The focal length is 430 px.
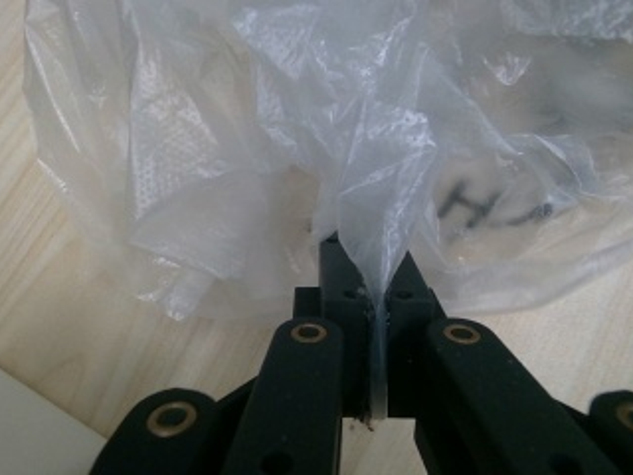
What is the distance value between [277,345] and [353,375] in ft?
0.061

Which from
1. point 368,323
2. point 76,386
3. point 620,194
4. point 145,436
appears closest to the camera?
point 145,436

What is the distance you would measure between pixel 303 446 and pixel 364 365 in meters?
0.033

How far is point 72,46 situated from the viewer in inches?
5.12

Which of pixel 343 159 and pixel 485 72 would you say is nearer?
pixel 343 159

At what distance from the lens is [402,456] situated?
118mm

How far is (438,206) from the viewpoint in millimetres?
118

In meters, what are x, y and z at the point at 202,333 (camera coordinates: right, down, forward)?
(-0.034, 0.029, 0.130)

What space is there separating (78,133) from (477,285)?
0.125m

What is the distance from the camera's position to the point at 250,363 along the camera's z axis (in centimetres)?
12.6

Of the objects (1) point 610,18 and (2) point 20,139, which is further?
(2) point 20,139

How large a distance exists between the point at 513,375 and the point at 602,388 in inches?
3.08

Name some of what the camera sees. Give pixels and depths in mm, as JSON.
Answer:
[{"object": "plastic bag", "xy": [297, 127], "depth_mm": 107}]

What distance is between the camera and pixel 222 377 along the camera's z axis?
0.422 ft

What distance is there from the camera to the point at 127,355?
13.3 centimetres

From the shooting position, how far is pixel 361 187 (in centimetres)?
9.5

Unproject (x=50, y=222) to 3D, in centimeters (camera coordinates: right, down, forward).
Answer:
(-8.9, -0.5, 14.3)

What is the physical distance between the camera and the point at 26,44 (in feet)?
0.438
